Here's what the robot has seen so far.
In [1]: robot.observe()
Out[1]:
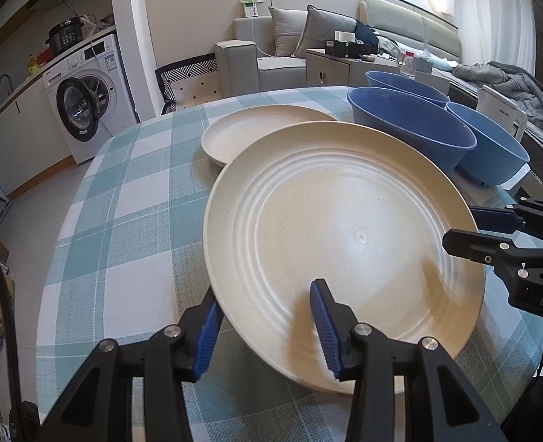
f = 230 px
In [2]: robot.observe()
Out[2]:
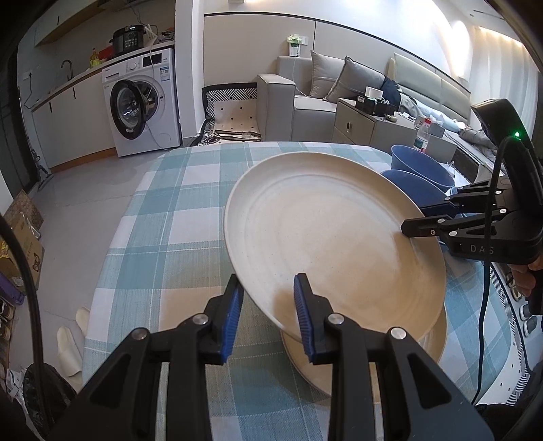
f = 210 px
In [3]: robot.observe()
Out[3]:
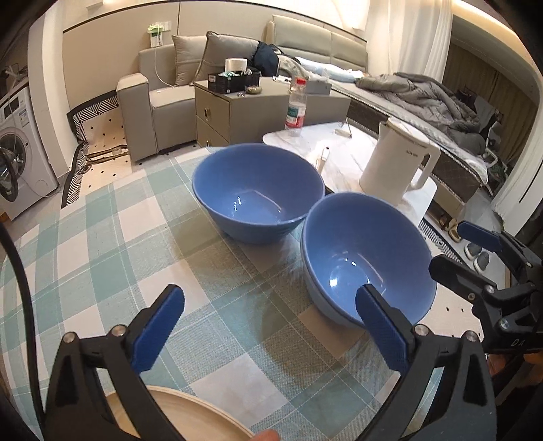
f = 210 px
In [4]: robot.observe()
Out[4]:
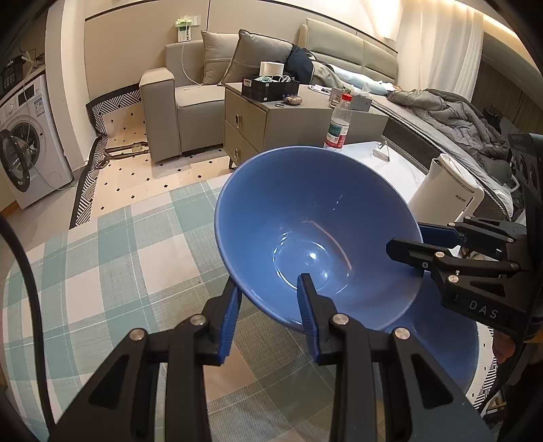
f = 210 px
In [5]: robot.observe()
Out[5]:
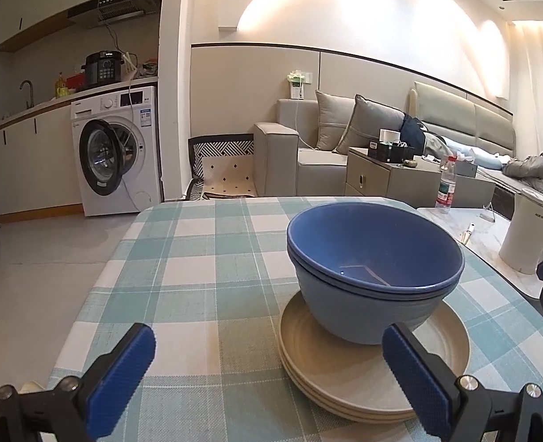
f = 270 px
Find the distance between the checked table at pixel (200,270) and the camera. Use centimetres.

From the lens, the checked table at pixel (200,270) is about 37.7 cm away.

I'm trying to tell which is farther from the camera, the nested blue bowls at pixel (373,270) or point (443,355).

Comparing the nested blue bowls at pixel (373,270) with point (443,355), the object at greater depth is the nested blue bowls at pixel (373,270).

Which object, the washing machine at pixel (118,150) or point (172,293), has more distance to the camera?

Comparing point (172,293) and the washing machine at pixel (118,150), the more distant object is the washing machine at pixel (118,150).

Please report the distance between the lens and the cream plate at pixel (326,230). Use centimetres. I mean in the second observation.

The camera's distance to the cream plate at pixel (326,230) comes out to 17.4 cm.

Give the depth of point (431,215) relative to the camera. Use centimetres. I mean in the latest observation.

The camera sees point (431,215) at a depth of 87.3 cm.

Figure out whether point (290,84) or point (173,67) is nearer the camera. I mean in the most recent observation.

Of point (173,67) and point (290,84), the one in front from the camera's view is point (173,67).

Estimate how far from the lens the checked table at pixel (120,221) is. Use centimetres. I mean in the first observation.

Seen from the camera, the checked table at pixel (120,221) lies at a depth of 23.0 cm.

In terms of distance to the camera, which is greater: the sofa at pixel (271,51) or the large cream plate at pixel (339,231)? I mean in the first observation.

Looking at the sofa at pixel (271,51) and the large cream plate at pixel (339,231), the one further back is the sofa.

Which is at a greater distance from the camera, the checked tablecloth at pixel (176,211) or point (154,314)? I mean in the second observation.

Between the checked tablecloth at pixel (176,211) and point (154,314), the greater distance from the camera belongs to the checked tablecloth at pixel (176,211).

